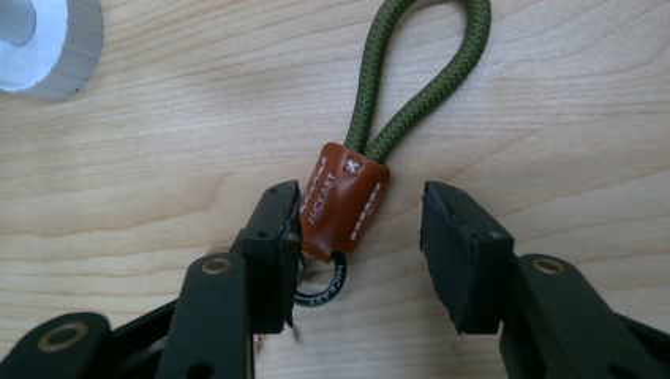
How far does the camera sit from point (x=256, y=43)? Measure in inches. The estimated depth of point (x=256, y=43) from the camera is 5.1 inches.
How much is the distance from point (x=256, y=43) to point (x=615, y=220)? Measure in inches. The vector from point (x=256, y=43) to point (x=615, y=220) has a length of 5.3 inches.
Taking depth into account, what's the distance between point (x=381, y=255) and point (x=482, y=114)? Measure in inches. The actual distance between point (x=381, y=255) and point (x=482, y=114) is close to 2.3 inches.
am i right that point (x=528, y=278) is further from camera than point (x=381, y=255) no
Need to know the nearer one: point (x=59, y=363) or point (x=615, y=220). Between point (x=59, y=363) and point (x=615, y=220), the one more in the foreground is point (x=59, y=363).
